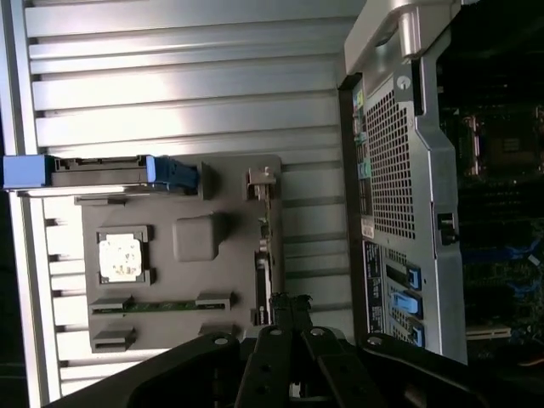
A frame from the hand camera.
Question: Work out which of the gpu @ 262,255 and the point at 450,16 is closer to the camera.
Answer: The point at 450,16

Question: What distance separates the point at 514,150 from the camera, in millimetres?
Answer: Roughly 353 millimetres

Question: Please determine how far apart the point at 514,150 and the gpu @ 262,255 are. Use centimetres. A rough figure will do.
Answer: Roughly 29 centimetres

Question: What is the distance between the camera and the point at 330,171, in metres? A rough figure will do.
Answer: Roughly 0.37 metres

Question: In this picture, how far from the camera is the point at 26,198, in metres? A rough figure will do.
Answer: Roughly 0.37 metres

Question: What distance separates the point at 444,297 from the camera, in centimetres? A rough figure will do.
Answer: Roughly 21 centimetres

